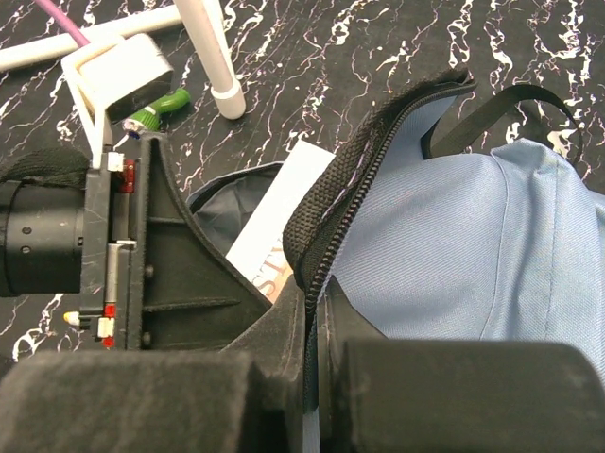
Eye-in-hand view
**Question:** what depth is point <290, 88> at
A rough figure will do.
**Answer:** 21 inches.

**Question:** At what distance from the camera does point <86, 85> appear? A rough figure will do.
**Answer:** 8 inches.

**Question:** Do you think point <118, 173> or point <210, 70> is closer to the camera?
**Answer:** Point <118, 173>.

